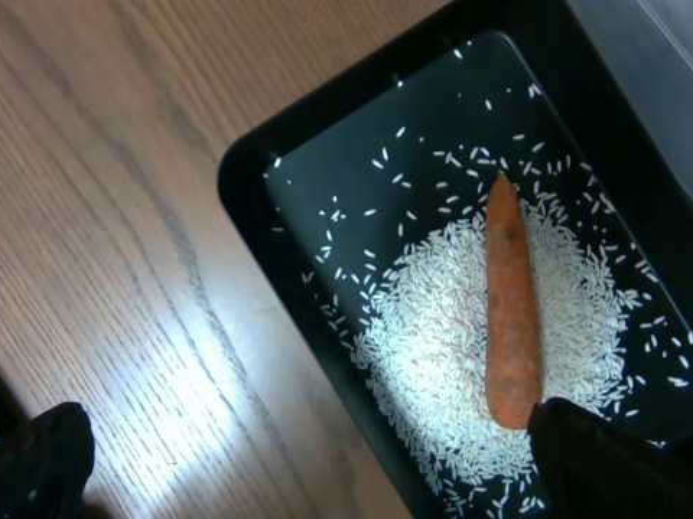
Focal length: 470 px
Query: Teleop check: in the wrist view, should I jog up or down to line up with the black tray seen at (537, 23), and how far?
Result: 76 mm up relative to the gripper axis.
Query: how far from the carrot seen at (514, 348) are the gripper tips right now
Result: That's about 172 mm.
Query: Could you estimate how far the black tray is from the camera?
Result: About 233 mm from the camera.
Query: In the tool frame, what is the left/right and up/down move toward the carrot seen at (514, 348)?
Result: Shift 103 mm right and 69 mm down.
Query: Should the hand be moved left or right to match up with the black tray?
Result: Pretty sure it's right.
